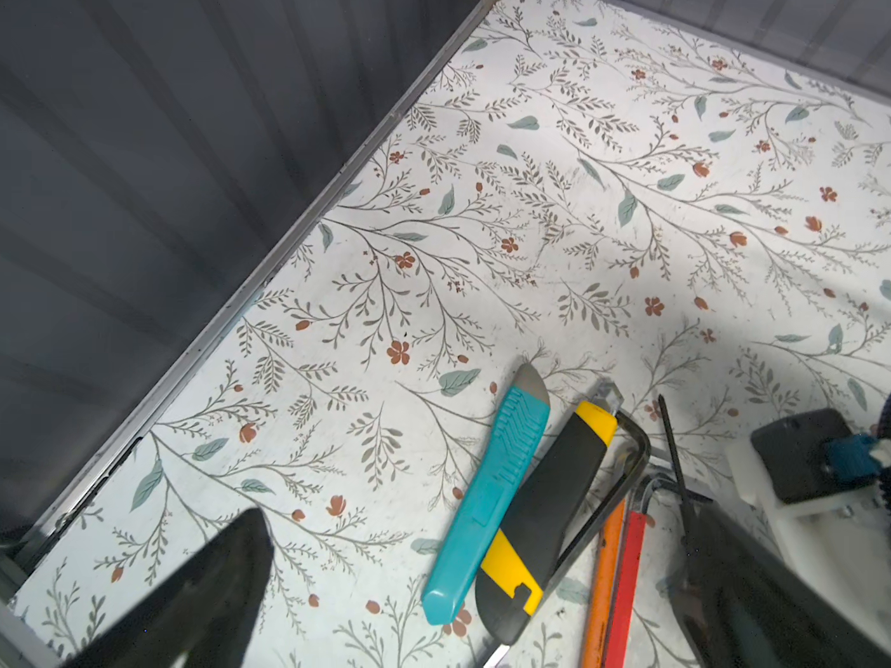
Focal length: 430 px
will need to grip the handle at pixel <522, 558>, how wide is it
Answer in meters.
0.037 m, roughly.
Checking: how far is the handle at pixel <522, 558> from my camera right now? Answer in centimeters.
That's 25.7 cm.
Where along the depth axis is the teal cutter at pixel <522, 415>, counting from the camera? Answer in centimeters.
Estimated at 29.8 cm.
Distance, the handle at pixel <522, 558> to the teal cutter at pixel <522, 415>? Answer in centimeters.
8.0 cm
